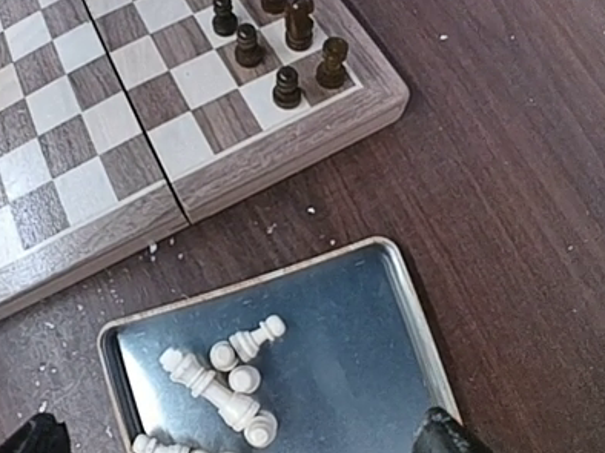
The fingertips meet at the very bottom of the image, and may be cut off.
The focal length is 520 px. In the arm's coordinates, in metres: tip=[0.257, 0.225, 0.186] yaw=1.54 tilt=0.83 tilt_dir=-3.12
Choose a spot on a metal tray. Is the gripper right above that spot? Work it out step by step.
Metal tray: pixel (353, 375)
Going straight down, the gripper lands at: (257, 405)
Gap right in the picture ≈ 0.051 m
Gap up in the picture ≈ 0.014 m
Picture right, in the arm's axes = (cos(yaw), sin(yaw)) = (cos(1.54), sin(1.54)) = (0.031, 1.000)
Picture up, in the arm's axes = (-sin(yaw), cos(yaw)) = (-1.000, 0.031)
Move = gap right * picture right + gap up * picture up = 0.051 * (0.031, 1.000) + 0.014 * (-1.000, 0.031) = (-0.012, 0.051) m
Target = tip + move = (0.257, 0.225) + (-0.012, 0.051) = (0.245, 0.276) m
Distance to move = sqrt((-0.012)^2 + 0.051^2) = 0.052 m
Lined up (within 0.02 m)? 0.052 >= 0.02, so no
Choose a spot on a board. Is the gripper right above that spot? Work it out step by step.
Board: pixel (105, 122)
Going straight down, the gripper lands at: (257, 405)
Gap right in the picture ≈ -0.082 m
Gap up in the picture ≈ 0.153 m
Picture right, in the arm's axes = (cos(yaw), sin(yaw)) = (cos(1.54), sin(1.54)) = (0.031, 1.000)
Picture up, in the arm's axes = (-sin(yaw), cos(yaw)) = (-1.000, 0.031)
Move = gap right * picture right + gap up * picture up = -0.082 * (0.031, 1.000) + 0.153 * (-1.000, 0.031) = (-0.156, -0.077) m
Target = tip + move = (0.257, 0.225) + (-0.156, -0.077) = (0.101, 0.148) m
Distance to move = sqrt((-0.156)^2 + (-0.077)^2) = 0.174 m
Lined up (within 0.02 m)? 0.174 >= 0.02, so no
